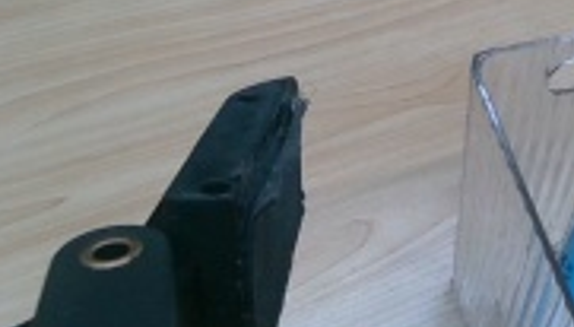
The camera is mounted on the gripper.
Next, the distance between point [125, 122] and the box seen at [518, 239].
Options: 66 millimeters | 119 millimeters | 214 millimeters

214 millimeters

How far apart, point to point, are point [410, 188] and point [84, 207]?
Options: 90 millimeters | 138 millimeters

138 millimeters

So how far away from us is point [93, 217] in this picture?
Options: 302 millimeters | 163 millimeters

302 millimeters

